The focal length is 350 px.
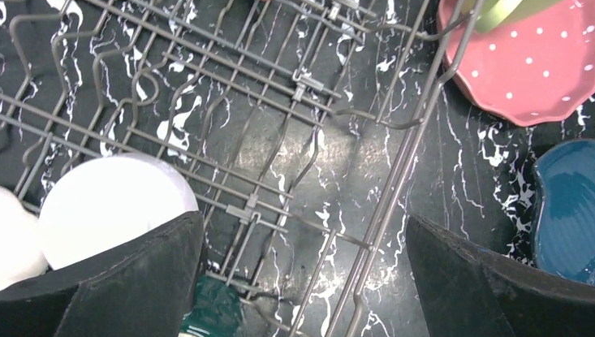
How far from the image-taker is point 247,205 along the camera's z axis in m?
0.301

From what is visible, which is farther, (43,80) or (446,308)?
(43,80)

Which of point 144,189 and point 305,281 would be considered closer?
point 144,189

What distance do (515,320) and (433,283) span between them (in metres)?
0.047

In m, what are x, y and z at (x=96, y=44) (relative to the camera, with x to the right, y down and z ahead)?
(-0.168, -0.103, 0.299)

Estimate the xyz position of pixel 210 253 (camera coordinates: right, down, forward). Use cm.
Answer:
(-7.5, 7.4, 30.2)

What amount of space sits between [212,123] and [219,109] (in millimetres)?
14

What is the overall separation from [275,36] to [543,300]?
0.306 metres

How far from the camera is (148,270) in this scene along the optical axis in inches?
3.97

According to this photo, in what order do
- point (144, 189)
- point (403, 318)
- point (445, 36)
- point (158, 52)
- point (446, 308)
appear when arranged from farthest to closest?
1. point (403, 318)
2. point (158, 52)
3. point (445, 36)
4. point (144, 189)
5. point (446, 308)

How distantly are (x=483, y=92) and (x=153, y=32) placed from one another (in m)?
0.312

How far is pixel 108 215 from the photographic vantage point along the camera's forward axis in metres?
0.234

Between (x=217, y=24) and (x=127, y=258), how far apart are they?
0.844 feet

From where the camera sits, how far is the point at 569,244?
0.351 m

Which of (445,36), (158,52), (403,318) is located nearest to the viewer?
(445,36)

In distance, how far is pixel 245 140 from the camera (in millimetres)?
314

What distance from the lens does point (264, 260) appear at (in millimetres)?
306

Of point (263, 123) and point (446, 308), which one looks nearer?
point (446, 308)

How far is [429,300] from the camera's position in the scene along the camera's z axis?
11.9 centimetres

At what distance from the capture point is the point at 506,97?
0.351 metres

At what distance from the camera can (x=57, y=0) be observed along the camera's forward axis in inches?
11.64

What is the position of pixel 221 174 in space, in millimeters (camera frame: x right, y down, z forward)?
(-66, 5, 309)

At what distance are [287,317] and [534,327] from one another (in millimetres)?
276
